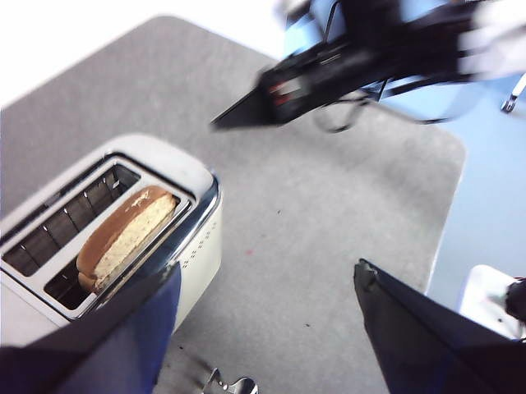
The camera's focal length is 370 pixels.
- How long do you think the bread is? Roughly is fine. Write numbers in words.
- ten centimetres
- Please determine how far apart the toaster at <46, 231> and the bread at <149, 208> are. Roughly is fine. Write numbers in words.
- thirteen centimetres
- How far back from the lens is the toaster? Roughly is fine. Write numbers in words.
- thirty-seven centimetres
- Give me the range from the camera to the bread. Roughly is fine. Write numbers in words.
- thirty-three centimetres
